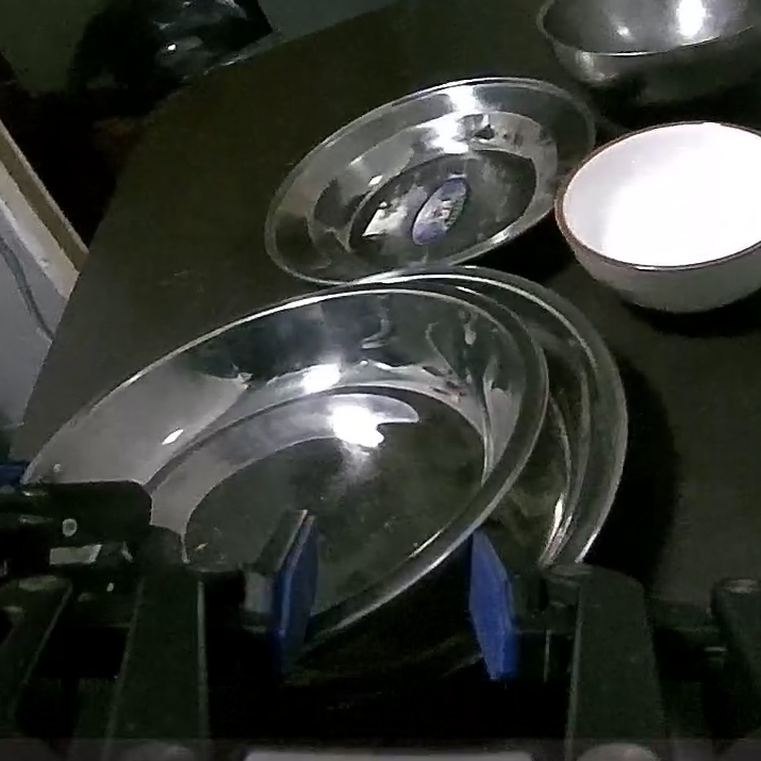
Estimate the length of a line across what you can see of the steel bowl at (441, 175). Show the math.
Physical span ≈ 15.5 cm
Edge pixels: (265, 235), (594, 125)
Span in pixels = sqrt((594 - 265)^2 + (235 - 125)^2) = 347 px
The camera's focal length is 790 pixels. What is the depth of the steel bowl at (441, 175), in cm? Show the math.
Depth = focal length * physical span / span in pixels = 790 * 15.5 / 347 = 35.3 cm
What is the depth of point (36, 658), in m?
0.070
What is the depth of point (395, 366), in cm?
23.2
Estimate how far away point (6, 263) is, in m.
1.033
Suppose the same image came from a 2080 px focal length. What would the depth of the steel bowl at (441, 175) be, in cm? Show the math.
Depth = focal length * physical span / span in pixels = 2080 * 15.5 / 347 = 92.9 cm
